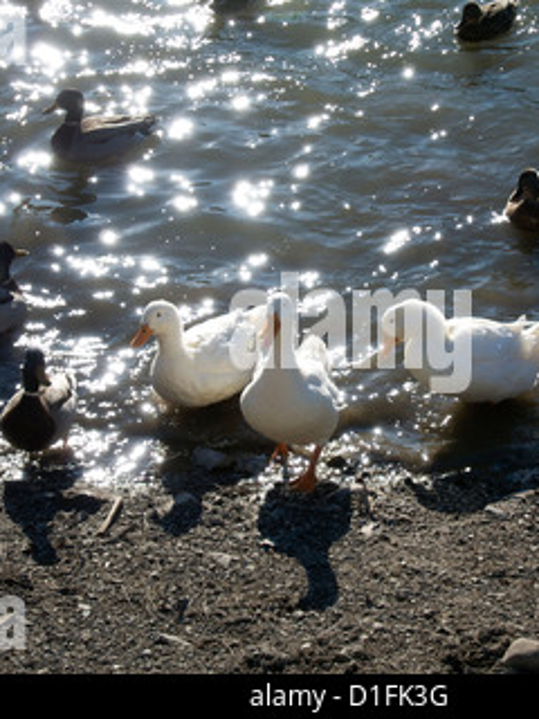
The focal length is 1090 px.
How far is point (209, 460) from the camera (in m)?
7.941
